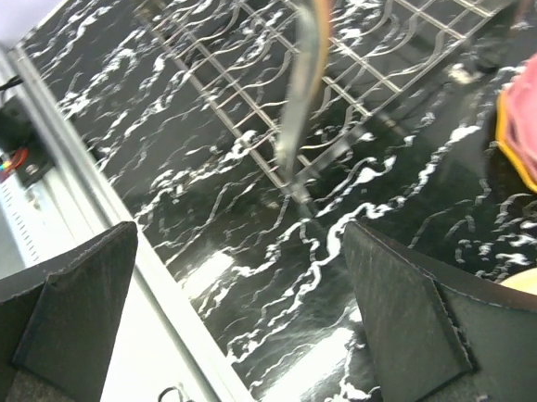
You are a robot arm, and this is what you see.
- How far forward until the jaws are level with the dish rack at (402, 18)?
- Around 0.374 m.
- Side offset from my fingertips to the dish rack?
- Right 0.204 m.
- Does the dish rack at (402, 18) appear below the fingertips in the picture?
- No.
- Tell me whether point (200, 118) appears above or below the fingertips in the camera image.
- Above.
